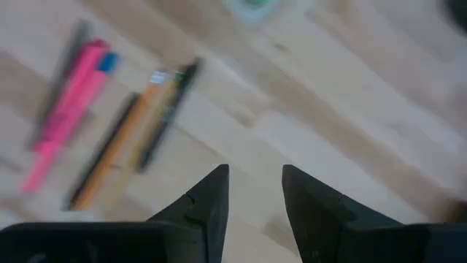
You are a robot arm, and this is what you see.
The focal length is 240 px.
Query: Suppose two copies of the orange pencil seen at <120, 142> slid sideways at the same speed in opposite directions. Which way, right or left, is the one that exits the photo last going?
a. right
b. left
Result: a
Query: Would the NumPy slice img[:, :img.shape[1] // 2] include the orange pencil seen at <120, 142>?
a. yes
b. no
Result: a
